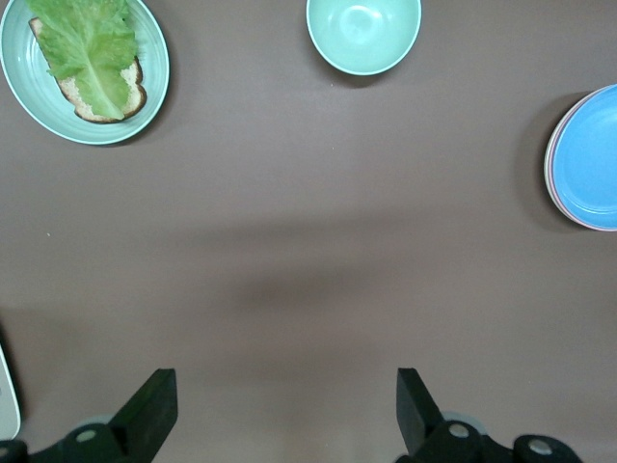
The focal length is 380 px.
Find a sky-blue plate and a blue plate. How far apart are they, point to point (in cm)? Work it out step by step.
Sky-blue plate: at (35, 89), depth ≈ 46.7 cm
Blue plate: at (583, 166), depth ≈ 52.7 cm
Gap across the image ≈ 74.1 cm
Depth gap = 52.7 - 46.7 = 6.0 cm
Distance = √(gap across the image² + depth gap²) = √(74.1² + 6.0²) = 74.3 cm
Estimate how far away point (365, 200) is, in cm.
53.3
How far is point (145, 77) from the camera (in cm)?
48.0
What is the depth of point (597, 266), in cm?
57.2
